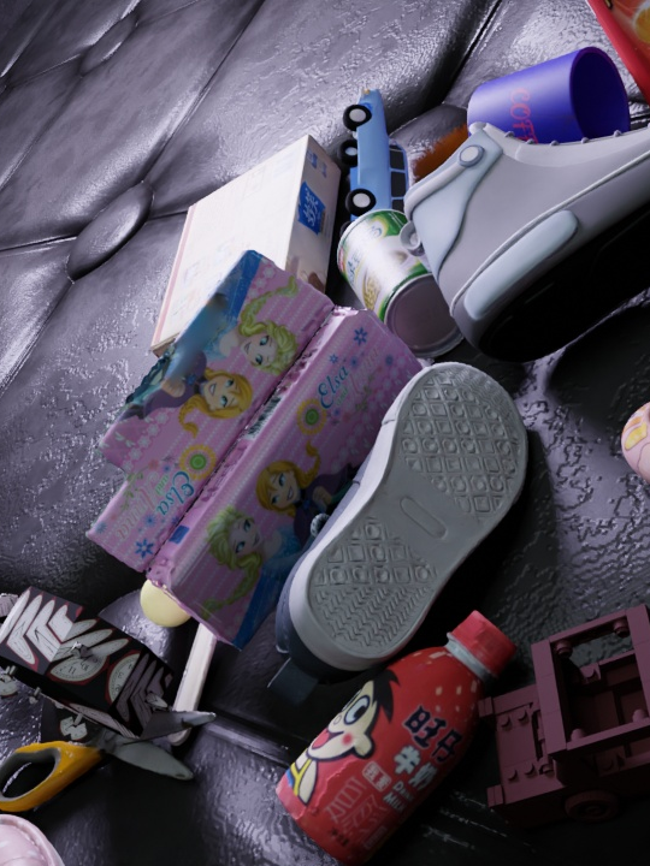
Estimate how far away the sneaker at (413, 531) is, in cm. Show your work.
Edges: (494, 379), (296, 703)
Real span across the view ≈ 22.0 cm
Apparent span = √((494 − 296)² + (703 − 379)²) = 380 px
Focal length ≈ 1100 px
Distance = focal length × real span ÷ apparent span = 1100 × 22.0 ÷ 380 = 63.7 cm
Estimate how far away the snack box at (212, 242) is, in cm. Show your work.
Edges: (311, 136), (153, 352)
Real span across the view ≈ 24.2 cm
Apparent span = √((311 − 153)² + (352 − 136)²) = 268 px
Distance = focal length × real span ÷ apparent span = 1100 × 24.2 ÷ 268 = 99.3 cm
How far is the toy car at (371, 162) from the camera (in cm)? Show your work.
Edges: (371, 89), (380, 210)
Real span across the view ≈ 9.9 cm
Apparent span = √((380 − 371)² + (210 − 89)²) = 121 px
Distance = focal length × real span ÷ apparent span = 1100 × 9.9 ÷ 121 = 90.0 cm
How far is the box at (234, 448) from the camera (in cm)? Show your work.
Edges: (365, 311), (181, 607)
Real span across the view ≈ 22.4 cm
Apparent span = √((365 − 181)² + (607 − 311)²) = 349 px
Distance = focal length × real span ÷ apparent span = 1100 × 22.4 ÷ 349 = 70.6 cm
